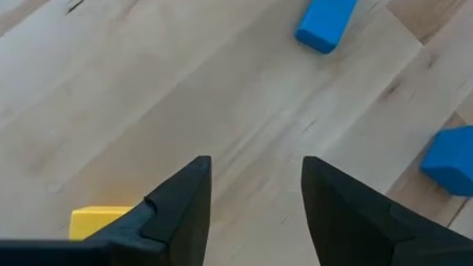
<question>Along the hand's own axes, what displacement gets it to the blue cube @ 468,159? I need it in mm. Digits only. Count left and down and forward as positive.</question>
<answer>(-123, +35, +77)</answer>
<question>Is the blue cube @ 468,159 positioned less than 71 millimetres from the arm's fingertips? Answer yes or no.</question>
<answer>no</answer>
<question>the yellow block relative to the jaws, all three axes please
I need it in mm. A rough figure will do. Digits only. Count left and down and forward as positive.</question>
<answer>(+74, +44, +36)</answer>
